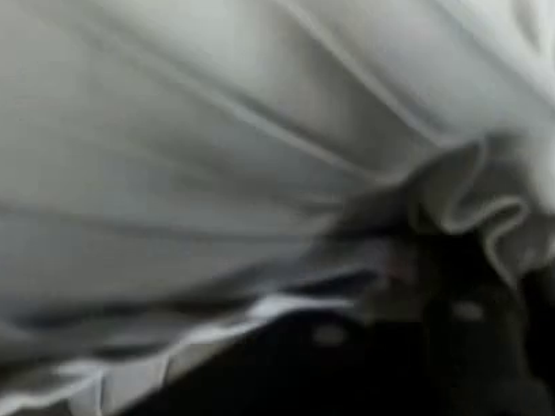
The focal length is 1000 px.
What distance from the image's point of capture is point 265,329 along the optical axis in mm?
121

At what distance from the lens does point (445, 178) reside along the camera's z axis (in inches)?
5.54

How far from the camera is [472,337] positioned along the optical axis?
0.400 feet

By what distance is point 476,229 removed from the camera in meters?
0.145

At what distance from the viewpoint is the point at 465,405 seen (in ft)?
0.329

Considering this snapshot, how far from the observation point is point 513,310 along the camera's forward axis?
13.2 centimetres

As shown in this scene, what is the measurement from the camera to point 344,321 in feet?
0.407

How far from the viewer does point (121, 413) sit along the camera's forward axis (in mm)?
106
